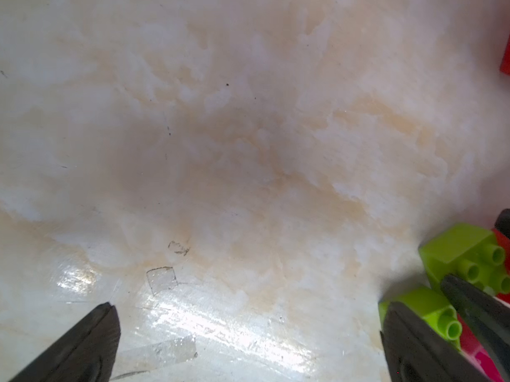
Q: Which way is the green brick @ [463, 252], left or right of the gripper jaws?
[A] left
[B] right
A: B
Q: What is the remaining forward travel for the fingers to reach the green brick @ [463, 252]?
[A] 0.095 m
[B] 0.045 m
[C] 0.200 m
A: B
